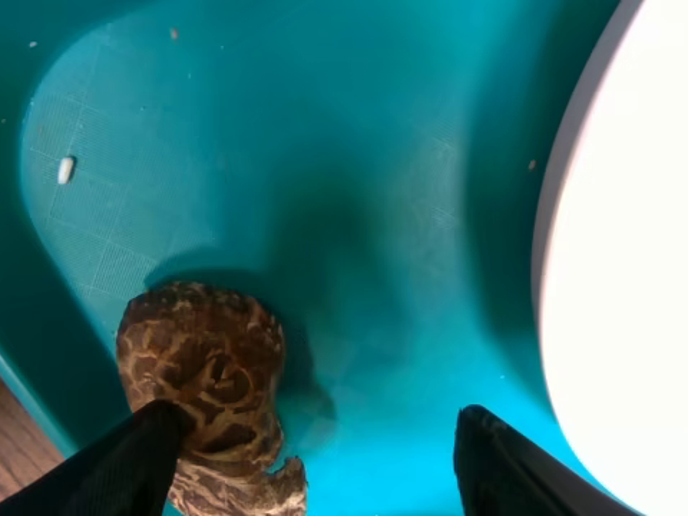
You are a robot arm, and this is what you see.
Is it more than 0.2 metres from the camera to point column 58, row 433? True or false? False.
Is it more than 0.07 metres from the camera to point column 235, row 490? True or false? True.
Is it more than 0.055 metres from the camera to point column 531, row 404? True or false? True.
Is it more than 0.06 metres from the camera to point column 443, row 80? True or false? True.
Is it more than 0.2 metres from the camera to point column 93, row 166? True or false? False.
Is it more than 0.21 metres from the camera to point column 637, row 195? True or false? False.
